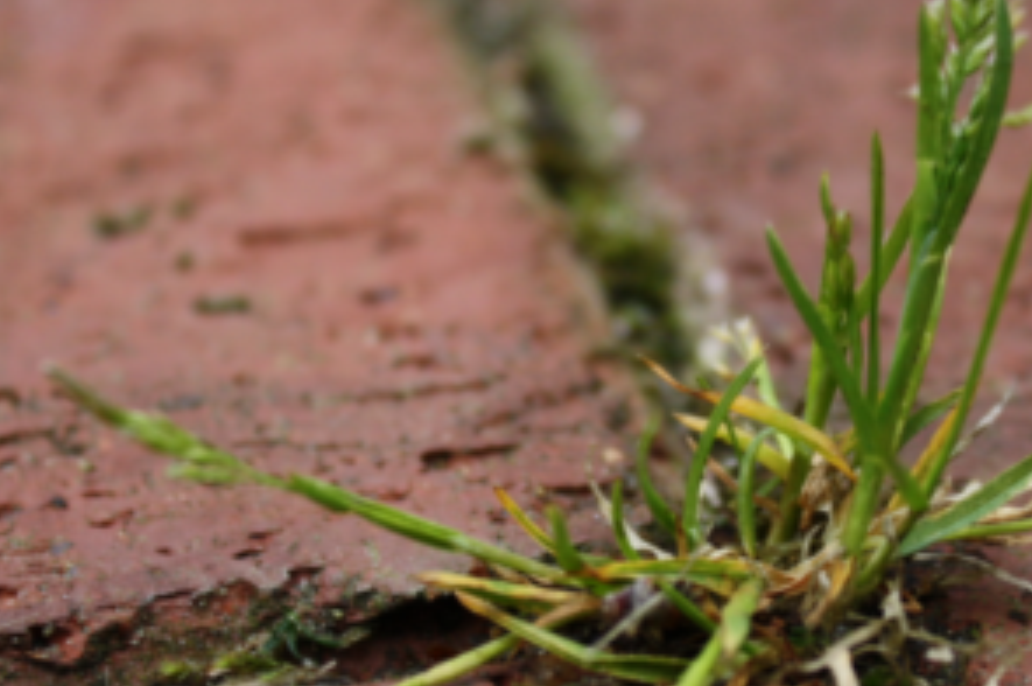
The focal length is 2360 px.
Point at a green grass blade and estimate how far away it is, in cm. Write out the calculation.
Location: (292, 484)
Opposite edges: (50, 376), (550, 579)
Size in the image = sqrt((550 - 50)**2 + (579 - 376)**2) = 540 px
Actual size ~ 4.2 cm
Distance from the camera = focal length * actual size / size in the image = 2360 * 4.2 / 540 = 18.4 cm
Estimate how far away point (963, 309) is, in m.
0.246
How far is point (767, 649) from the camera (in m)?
0.195
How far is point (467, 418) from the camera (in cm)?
22.9
